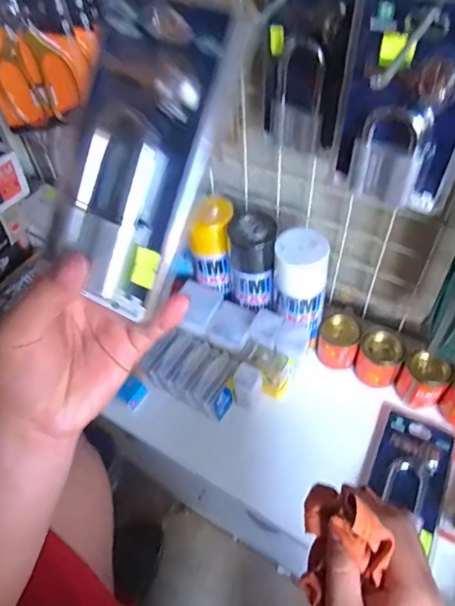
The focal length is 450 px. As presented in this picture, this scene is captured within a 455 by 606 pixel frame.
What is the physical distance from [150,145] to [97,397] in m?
0.156

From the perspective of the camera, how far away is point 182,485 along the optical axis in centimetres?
87.5

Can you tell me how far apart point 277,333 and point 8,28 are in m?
0.459

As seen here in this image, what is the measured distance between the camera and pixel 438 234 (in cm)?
50.7

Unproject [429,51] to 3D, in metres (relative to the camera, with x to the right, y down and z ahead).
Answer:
(0.126, -0.157, 0.282)

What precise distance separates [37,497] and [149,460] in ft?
2.011

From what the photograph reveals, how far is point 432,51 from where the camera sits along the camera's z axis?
0.924 feet

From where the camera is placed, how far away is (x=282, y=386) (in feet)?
2.053

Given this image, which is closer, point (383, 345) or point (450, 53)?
point (450, 53)

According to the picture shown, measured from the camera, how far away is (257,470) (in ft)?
2.937

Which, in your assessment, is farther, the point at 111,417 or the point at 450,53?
the point at 111,417

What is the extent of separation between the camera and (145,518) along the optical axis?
90.0 cm

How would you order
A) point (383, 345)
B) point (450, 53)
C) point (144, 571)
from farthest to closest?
1. point (144, 571)
2. point (383, 345)
3. point (450, 53)

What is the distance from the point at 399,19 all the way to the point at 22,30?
390mm

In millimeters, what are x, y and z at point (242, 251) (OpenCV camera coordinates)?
(19, -64, 560)

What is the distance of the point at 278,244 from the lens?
0.537 m

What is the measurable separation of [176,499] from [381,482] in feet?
1.498

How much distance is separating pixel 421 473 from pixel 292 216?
358 mm

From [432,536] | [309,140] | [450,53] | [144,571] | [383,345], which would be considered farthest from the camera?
[144,571]

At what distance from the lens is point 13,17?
17.98 inches

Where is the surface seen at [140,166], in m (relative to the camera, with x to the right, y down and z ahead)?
(-0.046, -0.072, 0.236)

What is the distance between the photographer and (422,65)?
28.9 centimetres

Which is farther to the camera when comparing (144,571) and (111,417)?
(144,571)
